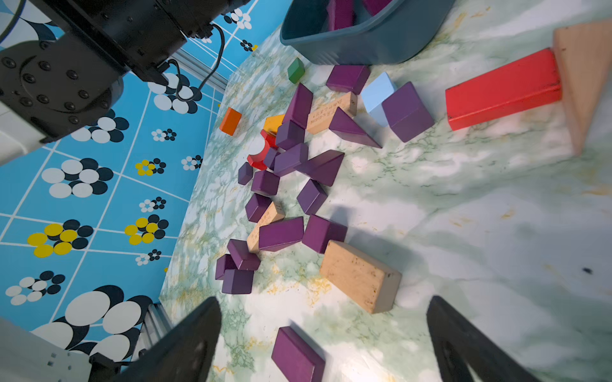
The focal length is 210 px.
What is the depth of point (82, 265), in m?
0.530
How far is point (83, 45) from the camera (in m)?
0.164
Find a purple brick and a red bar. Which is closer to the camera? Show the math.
Purple brick: at (409, 117), depth ~ 17.4 cm
Red bar: at (519, 86), depth ~ 14.0 cm
Depths: 14.0 < 17.4
Answer: red bar
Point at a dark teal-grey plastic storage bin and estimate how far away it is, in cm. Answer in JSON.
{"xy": [383, 38], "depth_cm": 19.8}
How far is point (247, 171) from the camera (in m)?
0.387
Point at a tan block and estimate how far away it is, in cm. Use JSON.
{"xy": [362, 276], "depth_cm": 15.9}
